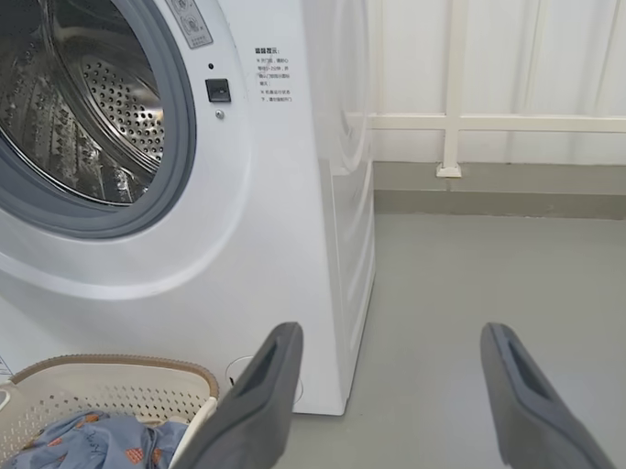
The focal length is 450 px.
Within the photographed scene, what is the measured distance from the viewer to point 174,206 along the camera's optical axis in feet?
1.732

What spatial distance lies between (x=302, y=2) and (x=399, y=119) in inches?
33.97

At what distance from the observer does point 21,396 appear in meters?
0.597

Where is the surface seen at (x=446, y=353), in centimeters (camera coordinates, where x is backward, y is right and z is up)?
(-72.3, 21.9, -19.5)

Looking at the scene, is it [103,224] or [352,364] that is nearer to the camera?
[103,224]

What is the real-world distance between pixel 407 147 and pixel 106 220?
0.939 meters

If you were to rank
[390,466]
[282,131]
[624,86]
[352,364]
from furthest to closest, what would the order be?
[624,86] > [352,364] > [390,466] > [282,131]

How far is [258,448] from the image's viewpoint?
0.077 meters

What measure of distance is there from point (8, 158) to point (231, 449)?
643 mm

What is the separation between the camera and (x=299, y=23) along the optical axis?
0.388m

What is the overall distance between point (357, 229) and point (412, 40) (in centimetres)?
69.5

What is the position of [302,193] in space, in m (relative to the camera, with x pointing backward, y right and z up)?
(-0.459, -0.009, 0.040)

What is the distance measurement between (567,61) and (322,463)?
1098 millimetres

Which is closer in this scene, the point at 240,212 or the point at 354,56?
the point at 240,212

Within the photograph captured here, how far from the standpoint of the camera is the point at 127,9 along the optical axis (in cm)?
42.5

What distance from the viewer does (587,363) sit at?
2.180 ft

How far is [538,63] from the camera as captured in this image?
111.5cm

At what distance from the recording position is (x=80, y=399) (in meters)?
0.636

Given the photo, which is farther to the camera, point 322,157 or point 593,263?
point 593,263

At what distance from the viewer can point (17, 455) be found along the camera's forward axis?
1.807 feet

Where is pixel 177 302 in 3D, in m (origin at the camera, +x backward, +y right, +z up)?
(-0.569, -0.161, -0.082)

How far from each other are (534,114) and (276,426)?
129.3 cm

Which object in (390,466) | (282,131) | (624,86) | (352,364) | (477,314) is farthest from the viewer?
(624,86)
